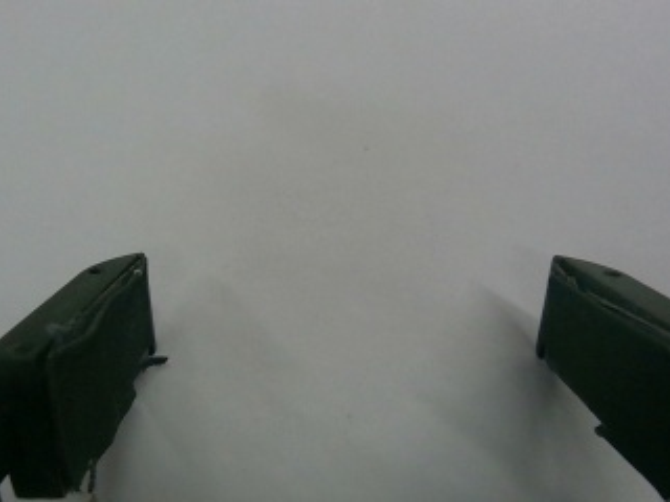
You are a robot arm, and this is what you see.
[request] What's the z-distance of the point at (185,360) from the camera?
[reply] 4.1 inches.
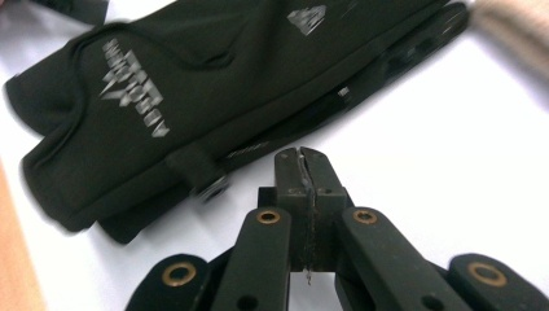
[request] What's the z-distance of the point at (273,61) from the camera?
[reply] 4.8 inches.
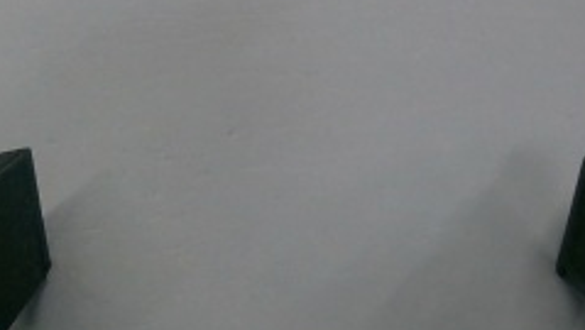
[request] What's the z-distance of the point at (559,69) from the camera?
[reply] 4.8 inches.
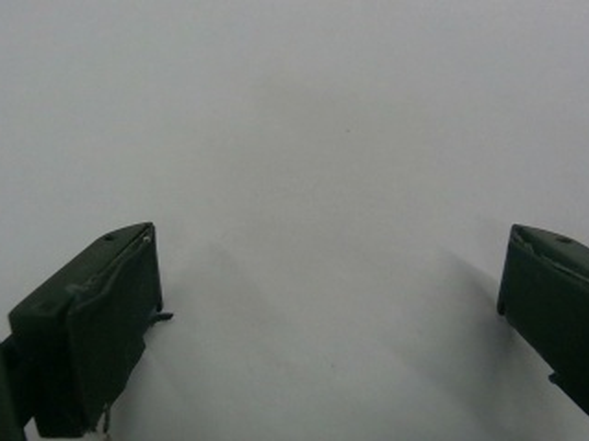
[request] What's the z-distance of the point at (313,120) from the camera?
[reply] 5.3 inches.
